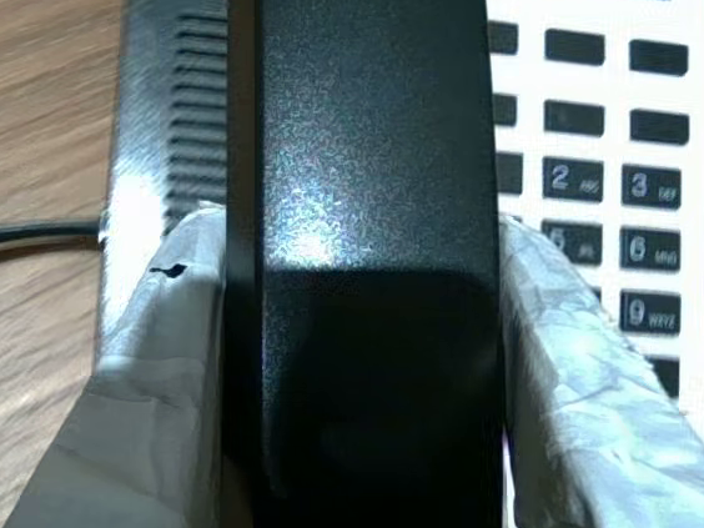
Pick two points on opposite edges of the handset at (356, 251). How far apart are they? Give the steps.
True span ≈ 3.2 cm
Edge pixels: (228, 250), (497, 253)
Apparent span = √((497 - 228)² + (253 - 250)²) = 269 px
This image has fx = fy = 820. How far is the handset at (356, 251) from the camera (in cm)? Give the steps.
Distance from the camera = focal length · true span / apparent span = 820 · 3.2 / 269 = 9.8 cm
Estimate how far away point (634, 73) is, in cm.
20.1
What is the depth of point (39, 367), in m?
0.214
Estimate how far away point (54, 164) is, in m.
0.223
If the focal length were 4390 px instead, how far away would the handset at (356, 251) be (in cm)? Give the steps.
Distance from the camera = focal length · true span / apparent span = 4390 · 3.2 / 269 = 52.2 cm
